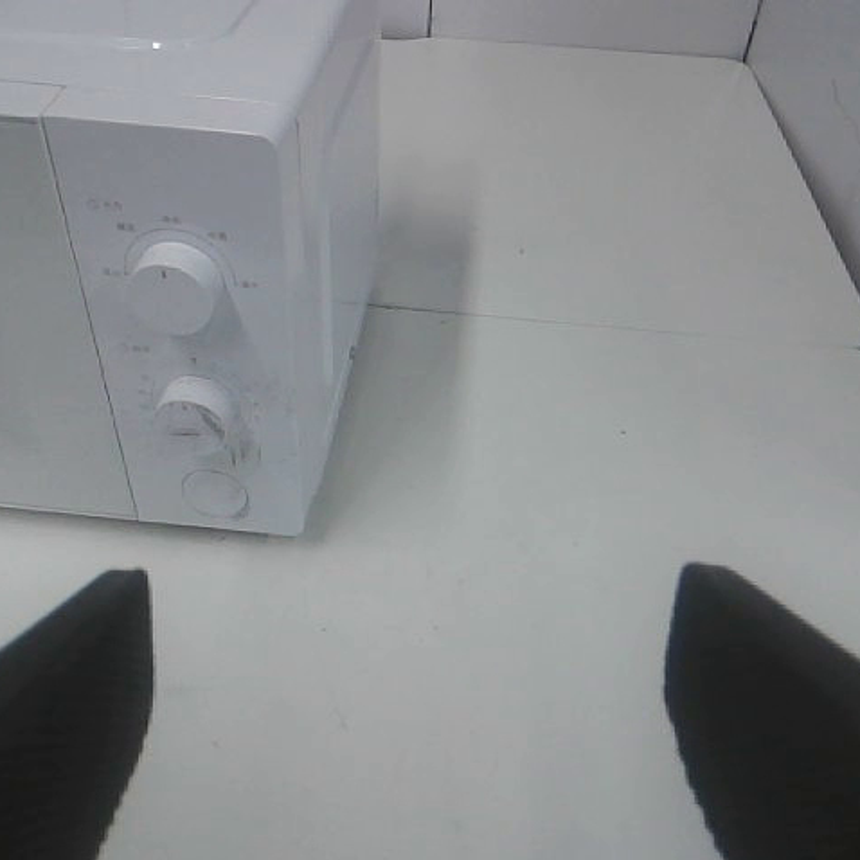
Measured against the claw, the round button at (215, 493) lies left.
Relative to the end effector, the microwave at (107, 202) falls on the left.
To be level with the round button at (215, 493), the gripper must still advance 330 mm.
Along the gripper's pointing direction, the microwave lies ahead of the fingertips by 273 mm.
